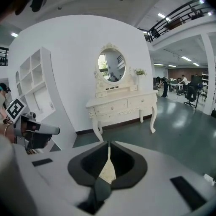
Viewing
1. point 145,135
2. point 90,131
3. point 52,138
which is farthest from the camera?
point 90,131

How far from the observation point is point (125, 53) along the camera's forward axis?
0.847 m

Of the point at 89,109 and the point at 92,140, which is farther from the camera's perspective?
the point at 92,140

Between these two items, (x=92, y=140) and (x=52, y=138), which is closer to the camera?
(x=52, y=138)

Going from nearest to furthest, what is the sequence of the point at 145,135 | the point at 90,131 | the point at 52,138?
the point at 52,138 < the point at 145,135 < the point at 90,131

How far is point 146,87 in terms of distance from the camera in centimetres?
109.6

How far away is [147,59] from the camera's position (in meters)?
0.918

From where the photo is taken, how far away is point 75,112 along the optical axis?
1162mm

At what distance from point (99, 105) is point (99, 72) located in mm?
559

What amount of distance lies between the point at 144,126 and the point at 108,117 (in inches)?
35.89

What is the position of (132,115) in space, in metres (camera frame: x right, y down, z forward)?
(0.525, 0.160, 1.322)

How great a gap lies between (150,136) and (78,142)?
4.561ft

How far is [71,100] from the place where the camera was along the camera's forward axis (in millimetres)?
1068

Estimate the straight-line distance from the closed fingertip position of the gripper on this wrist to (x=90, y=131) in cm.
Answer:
140.6

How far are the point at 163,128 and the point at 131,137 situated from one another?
681mm

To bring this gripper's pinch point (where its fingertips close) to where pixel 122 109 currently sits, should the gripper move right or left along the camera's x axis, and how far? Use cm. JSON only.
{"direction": "right", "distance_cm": 18.1}

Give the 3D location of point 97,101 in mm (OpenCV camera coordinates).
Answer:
(-126, -80, 767)

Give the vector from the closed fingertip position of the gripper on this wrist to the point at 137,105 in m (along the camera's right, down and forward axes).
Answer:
(0.380, -0.085, 0.652)

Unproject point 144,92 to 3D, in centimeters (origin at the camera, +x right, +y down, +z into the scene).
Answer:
(48.9, -21.4, 77.5)

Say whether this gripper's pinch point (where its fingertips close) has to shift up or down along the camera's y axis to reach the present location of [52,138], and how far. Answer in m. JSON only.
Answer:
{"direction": "down", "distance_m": 0.350}

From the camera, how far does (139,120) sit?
136.5 centimetres

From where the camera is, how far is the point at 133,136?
1.030 metres

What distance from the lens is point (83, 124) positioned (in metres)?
1.277

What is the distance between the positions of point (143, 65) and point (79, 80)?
3.784ft

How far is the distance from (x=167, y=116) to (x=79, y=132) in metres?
2.195

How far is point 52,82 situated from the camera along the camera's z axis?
2.783ft
